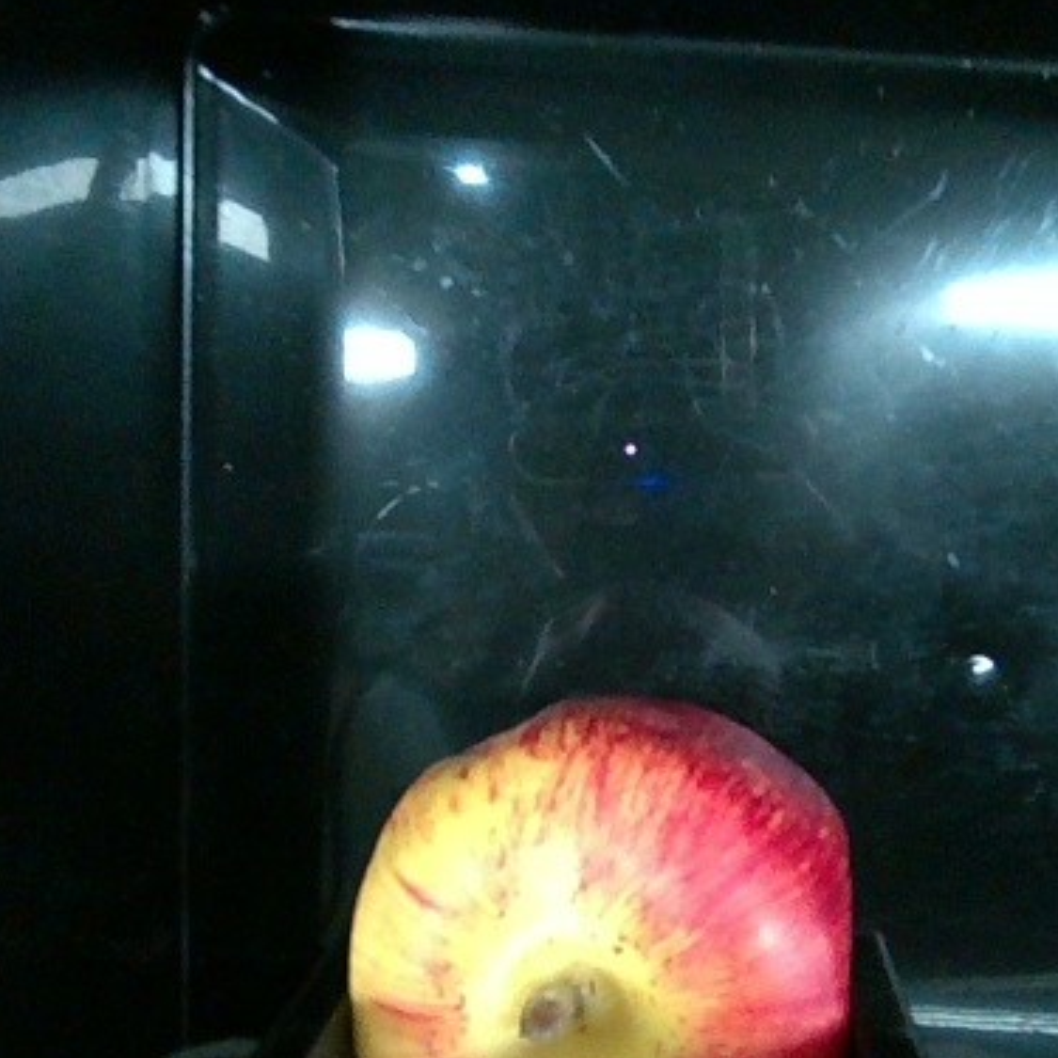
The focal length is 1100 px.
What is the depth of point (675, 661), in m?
0.204
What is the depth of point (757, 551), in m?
0.201
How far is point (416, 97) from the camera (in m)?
0.190
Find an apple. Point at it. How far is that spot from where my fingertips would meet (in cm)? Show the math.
Where the fingertips would meet: at (609, 1023), depth ≈ 16.4 cm
Apple: at (602, 929), depth ≈ 12.6 cm
Ahead = object depth − fingertip depth = 12.6 − 16.4 = -3.8 cm
Right of the fingertips ≈ 0.2 cm
Down from the fingertips ≈ -2.5 cm
Straight-line distance = √(ahead² + right² + down²) = √((-3.8)² + 0.2² + (-2.5)²) = 4.6 cm
